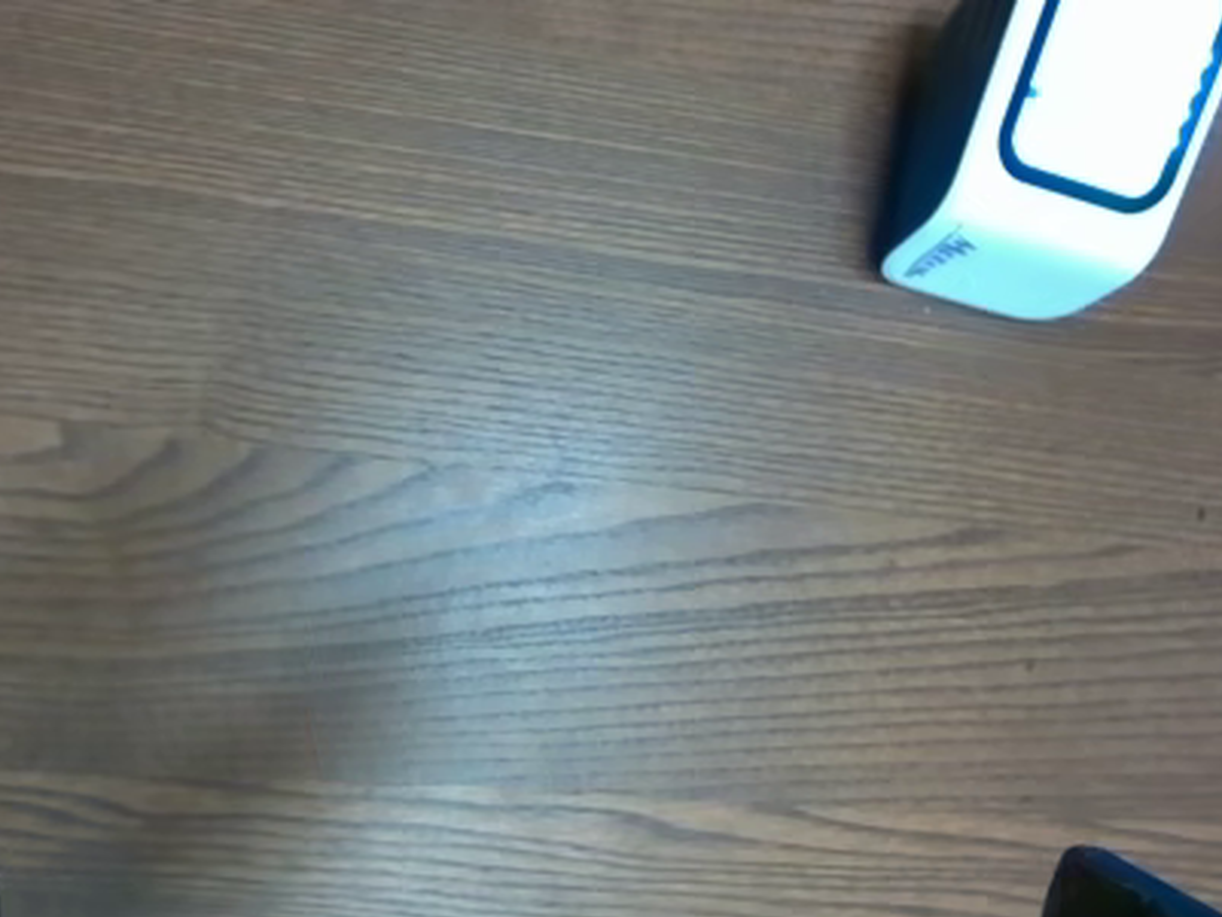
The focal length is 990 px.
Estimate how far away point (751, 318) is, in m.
0.40
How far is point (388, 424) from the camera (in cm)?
37.1
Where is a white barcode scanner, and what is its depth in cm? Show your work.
Location: (1071, 86)
Endpoints: (922, 86), (1188, 185)
Size in the image = √((1188 − 922)² + (185 − 86)²) = 284 px
Physical size ≈ 10.5 cm
Depth = focal length × physical size / size in the image = 990 × 10.5 / 284 = 36.6 cm
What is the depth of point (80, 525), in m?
0.35
